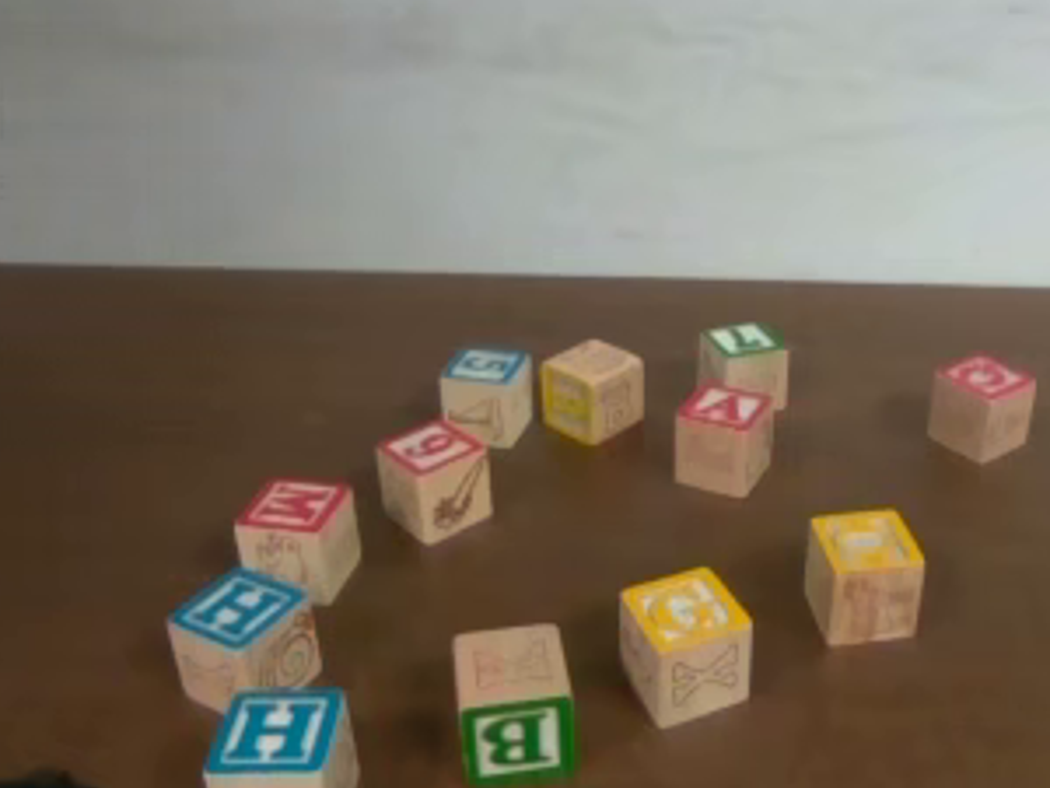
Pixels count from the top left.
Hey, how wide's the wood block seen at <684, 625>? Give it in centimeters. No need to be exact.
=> 4 cm
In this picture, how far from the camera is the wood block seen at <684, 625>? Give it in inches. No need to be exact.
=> 13 in
